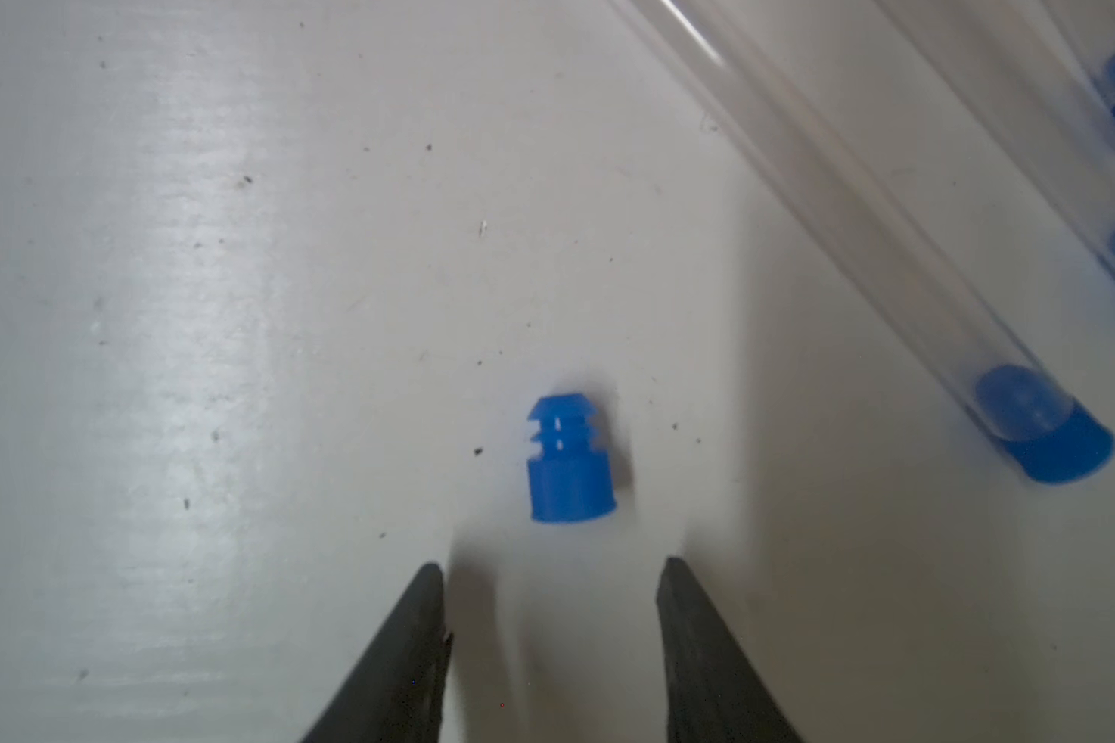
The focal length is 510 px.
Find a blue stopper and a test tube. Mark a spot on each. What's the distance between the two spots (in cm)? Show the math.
Blue stopper: pixel (572, 493), depth ≈ 9.6 cm
Test tube: pixel (889, 260), depth ≈ 11.7 cm
Offset across the image ≈ 8.5 cm
Depth offset = 11.7 - 9.6 = 2.1 cm
Straight-line distance = sqrt(offset across the image^2 + depth offset^2) = sqrt(8.5^2 + 2.1^2) = 8.8 cm
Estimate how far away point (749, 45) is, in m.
0.114
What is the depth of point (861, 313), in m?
0.116
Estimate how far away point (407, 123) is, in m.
0.104
